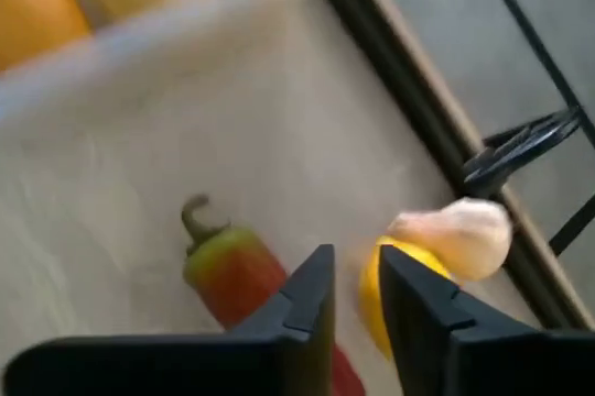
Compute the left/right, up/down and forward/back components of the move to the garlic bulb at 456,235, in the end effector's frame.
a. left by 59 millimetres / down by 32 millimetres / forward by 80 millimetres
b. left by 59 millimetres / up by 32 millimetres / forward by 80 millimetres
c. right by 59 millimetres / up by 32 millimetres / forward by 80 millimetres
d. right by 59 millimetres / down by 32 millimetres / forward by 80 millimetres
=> d.
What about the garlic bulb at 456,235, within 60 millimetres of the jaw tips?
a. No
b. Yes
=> a.
